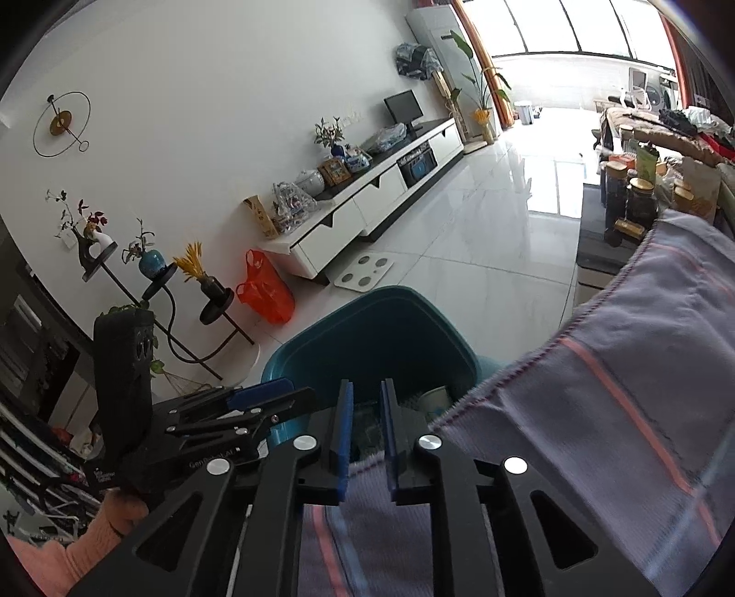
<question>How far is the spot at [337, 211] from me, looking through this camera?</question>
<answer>Looks like 1.50 m.</answer>
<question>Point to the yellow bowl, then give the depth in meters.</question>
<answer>I can't see the yellow bowl here.</answer>
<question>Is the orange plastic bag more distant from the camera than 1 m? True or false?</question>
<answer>true</answer>
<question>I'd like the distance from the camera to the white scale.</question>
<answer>I'd say 1.56 m.</answer>
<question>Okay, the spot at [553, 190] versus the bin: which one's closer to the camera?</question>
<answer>I'd say the bin.</answer>
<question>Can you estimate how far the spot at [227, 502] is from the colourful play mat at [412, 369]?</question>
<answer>This image doesn't seem to have a colourful play mat in it.</answer>
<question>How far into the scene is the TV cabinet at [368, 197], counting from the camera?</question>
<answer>1.61 m, roughly.</answer>
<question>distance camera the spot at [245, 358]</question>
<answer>1.45 m.</answer>
